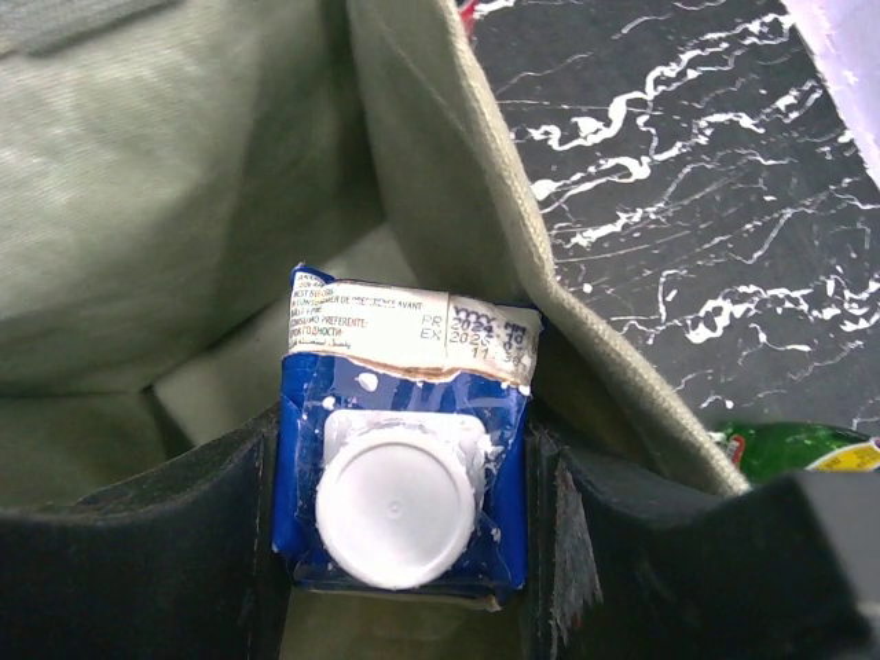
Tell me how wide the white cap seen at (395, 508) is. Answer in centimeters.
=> Roughly 2.8 centimeters.
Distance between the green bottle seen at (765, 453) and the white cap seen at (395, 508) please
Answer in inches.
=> Roughly 12.8 inches.
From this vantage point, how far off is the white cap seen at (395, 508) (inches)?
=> Roughly 3.8 inches.
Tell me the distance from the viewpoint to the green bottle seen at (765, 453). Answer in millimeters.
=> Roughly 339 millimeters.
